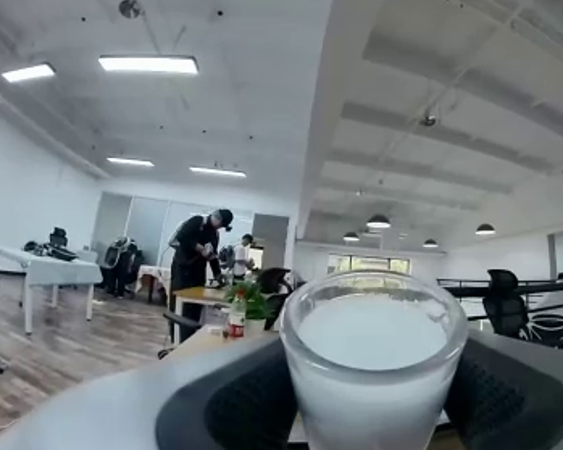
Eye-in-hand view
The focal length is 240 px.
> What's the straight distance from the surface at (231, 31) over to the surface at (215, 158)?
Looks like 4.10 metres.
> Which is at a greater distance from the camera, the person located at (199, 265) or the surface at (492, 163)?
the surface at (492, 163)
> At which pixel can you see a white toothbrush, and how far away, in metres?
I don't see any white toothbrush in this image.
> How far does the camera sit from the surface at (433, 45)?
2.02 metres.
